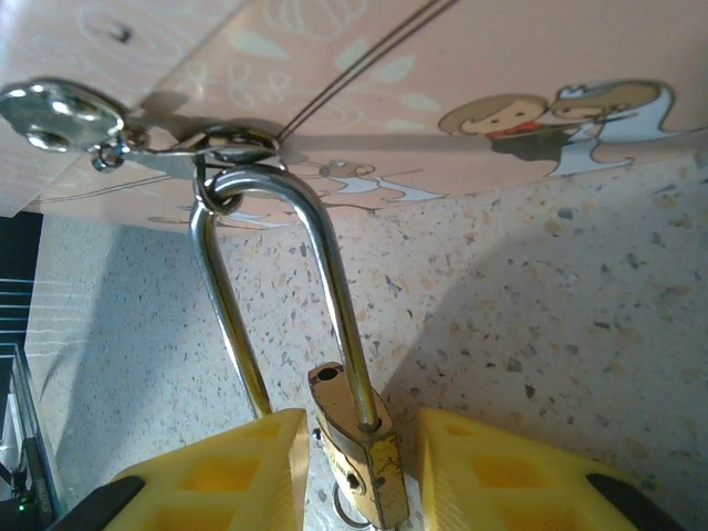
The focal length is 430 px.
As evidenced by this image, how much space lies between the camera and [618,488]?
60 millimetres

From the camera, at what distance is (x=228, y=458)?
72 millimetres

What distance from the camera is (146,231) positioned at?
0.251 meters

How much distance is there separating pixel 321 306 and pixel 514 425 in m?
0.066

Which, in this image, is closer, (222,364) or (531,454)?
(531,454)

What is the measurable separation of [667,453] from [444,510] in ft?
0.122

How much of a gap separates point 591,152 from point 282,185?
51 mm

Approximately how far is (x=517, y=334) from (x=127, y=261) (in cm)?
25.7

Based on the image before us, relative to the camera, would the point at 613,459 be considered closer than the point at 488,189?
Yes

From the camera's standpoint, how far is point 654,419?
0.229ft

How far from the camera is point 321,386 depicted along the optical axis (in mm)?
99

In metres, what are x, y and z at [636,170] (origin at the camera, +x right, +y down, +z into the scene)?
(0.049, -0.017, 0.075)

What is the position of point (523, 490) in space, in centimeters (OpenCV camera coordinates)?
(2.4, 3.1, 6.0)

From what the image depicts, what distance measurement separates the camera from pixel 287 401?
0.141m

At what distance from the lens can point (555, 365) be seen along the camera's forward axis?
0.082 meters

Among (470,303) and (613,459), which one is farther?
(470,303)

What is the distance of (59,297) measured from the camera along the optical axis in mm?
423
